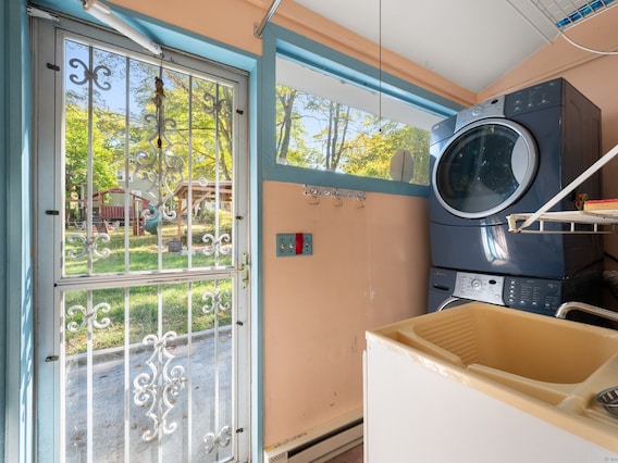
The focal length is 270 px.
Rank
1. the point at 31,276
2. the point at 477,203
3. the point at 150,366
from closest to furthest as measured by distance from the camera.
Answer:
1. the point at 31,276
2. the point at 150,366
3. the point at 477,203

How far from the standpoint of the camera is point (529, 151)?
1.26m

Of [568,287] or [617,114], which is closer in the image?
[568,287]

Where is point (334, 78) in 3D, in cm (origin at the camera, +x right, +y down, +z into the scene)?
(16, -92, 162)

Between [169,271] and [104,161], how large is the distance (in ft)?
1.65

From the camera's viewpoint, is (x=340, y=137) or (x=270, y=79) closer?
(x=270, y=79)

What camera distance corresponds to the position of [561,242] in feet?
3.91

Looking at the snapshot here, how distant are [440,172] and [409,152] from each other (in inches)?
12.0

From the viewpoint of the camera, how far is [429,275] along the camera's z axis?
1.80 meters

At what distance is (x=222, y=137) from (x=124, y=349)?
1.01 meters

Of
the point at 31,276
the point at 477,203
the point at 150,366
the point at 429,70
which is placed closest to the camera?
the point at 31,276

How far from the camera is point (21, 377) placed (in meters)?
0.87

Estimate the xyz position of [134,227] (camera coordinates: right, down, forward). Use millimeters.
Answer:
(-718, -16, 1126)

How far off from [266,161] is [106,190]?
2.15 feet

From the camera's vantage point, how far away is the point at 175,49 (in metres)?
1.21

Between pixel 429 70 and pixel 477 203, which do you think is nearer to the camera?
pixel 477 203

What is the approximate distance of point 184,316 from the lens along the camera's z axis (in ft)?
4.00

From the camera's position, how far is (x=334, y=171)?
1530 mm

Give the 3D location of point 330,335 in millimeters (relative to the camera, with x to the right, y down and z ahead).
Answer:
(118, 565, 1468)

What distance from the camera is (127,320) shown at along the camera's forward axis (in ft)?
3.64

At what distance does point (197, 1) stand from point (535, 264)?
6.32 ft

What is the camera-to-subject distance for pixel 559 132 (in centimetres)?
119

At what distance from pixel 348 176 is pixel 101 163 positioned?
1.14 meters
